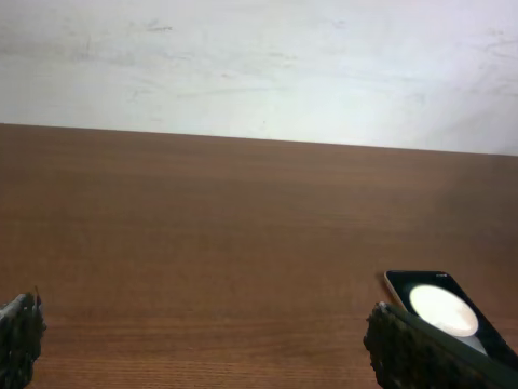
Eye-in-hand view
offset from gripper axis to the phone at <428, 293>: 8.2 inches to the right, then 6.3 inches down
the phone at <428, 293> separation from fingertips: 12.7 inches
